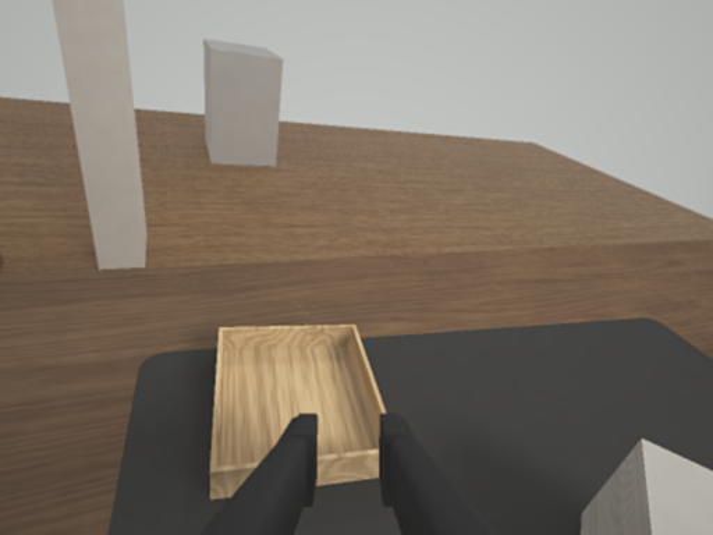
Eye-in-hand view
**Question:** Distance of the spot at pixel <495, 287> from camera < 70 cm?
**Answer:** yep

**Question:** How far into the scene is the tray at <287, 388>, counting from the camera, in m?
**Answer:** 0.248 m

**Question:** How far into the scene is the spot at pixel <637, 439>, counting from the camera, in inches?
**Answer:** 10.4 in

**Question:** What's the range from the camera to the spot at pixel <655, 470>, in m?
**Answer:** 0.170 m

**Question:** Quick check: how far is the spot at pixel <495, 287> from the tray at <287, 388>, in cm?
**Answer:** 24.0 cm

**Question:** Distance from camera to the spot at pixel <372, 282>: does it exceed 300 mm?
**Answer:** yep

